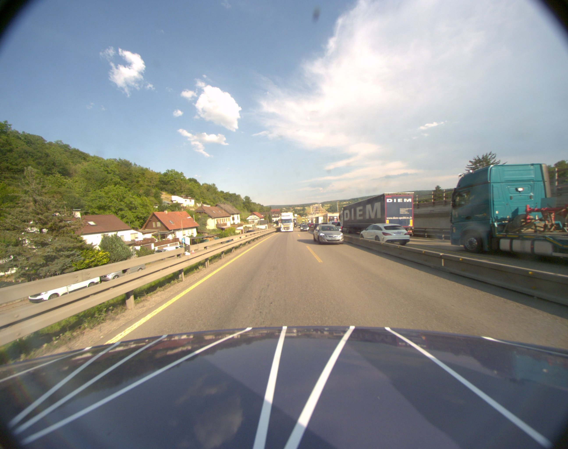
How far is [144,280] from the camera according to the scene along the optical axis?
13.4 feet

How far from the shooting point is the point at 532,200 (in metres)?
8.13

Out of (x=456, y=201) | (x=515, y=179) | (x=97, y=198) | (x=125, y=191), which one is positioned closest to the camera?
(x=515, y=179)

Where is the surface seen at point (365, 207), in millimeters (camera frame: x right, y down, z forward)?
(8876, -2145, 22128)

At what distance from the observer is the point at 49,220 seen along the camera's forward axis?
2118 cm

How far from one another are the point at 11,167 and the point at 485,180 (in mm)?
83353

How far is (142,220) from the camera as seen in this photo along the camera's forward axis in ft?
163

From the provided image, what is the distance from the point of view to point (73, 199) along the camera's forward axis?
40.1 metres

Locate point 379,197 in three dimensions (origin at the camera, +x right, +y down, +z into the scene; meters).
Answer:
(8.89, -2.71, 18.71)

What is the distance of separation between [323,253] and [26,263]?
28.0 metres

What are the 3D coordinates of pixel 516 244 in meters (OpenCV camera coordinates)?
(8.49, 0.64, 7.33)

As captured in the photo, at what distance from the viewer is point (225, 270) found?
7.37 meters

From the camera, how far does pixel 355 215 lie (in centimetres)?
2533

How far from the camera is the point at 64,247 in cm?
2120

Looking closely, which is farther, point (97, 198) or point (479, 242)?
point (97, 198)

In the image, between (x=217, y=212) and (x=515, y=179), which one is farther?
(x=217, y=212)

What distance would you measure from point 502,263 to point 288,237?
695 inches

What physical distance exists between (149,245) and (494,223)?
156 feet

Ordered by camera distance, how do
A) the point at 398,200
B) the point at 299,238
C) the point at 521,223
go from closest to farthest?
the point at 521,223, the point at 398,200, the point at 299,238

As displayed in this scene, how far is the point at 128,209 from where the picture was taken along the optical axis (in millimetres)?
47687

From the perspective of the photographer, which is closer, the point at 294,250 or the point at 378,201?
the point at 294,250

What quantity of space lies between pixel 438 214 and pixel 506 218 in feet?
54.2

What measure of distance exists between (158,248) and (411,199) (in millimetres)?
45280
